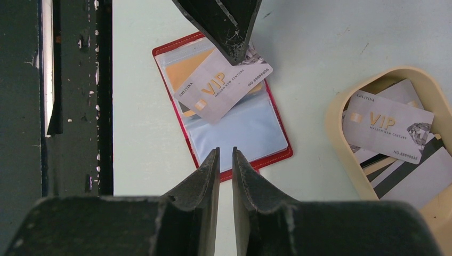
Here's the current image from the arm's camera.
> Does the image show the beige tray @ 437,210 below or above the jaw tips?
below
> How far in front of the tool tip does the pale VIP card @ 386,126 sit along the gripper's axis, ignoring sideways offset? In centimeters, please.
roughly 6.1 cm
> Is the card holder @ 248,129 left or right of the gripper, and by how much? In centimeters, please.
2.4 cm to the right
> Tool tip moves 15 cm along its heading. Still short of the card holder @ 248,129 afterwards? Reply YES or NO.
NO
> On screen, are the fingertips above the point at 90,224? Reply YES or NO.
YES
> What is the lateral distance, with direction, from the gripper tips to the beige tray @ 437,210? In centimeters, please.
23.3 cm to the right
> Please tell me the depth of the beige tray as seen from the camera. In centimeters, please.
roughly 25.2 cm
